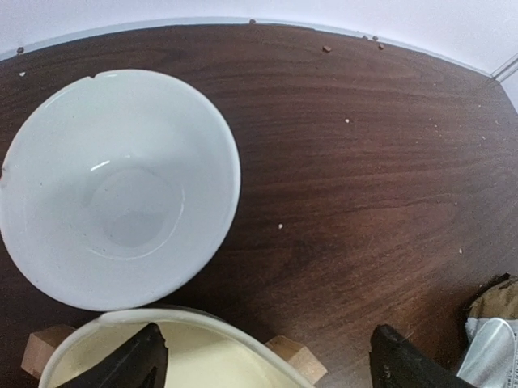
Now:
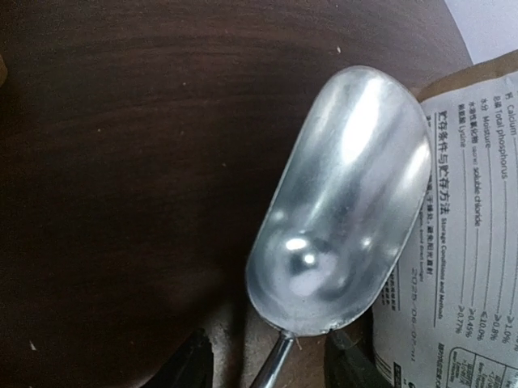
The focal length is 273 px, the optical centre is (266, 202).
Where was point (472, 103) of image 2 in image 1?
out of view
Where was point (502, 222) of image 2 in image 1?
out of view
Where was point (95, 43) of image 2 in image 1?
[342, 316]
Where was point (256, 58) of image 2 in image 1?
[422, 292]
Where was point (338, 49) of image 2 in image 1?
[460, 251]
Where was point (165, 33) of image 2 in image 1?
[377, 296]
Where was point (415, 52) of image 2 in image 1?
[501, 202]
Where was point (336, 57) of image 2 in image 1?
[459, 260]
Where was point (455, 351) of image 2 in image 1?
out of view
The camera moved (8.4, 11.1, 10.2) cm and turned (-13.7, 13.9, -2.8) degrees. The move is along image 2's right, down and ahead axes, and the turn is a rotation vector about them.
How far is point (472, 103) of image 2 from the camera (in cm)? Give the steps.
In image 1: out of view, so can't triangulate
Depth ≈ 8.2 cm
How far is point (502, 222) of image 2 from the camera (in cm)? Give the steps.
In image 1: out of view, so can't triangulate
Depth ≈ 7.1 cm
